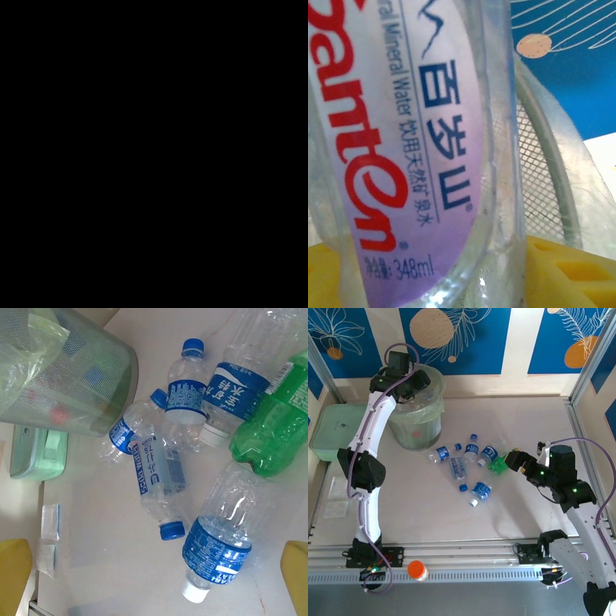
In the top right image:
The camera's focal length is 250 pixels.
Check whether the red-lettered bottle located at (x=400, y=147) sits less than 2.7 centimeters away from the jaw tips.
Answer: No
